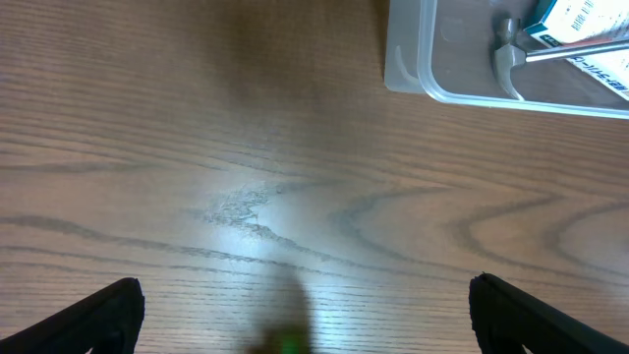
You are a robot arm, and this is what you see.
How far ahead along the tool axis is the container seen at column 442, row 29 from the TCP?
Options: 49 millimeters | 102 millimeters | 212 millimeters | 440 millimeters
212 millimeters
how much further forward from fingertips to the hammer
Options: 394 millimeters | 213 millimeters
213 millimeters
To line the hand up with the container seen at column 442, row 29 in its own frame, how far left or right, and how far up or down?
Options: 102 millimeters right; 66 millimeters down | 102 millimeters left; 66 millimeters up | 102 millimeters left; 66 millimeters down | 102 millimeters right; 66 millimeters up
102 millimeters right; 66 millimeters up
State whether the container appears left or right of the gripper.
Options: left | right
right
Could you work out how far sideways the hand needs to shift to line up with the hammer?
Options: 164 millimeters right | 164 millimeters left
164 millimeters right
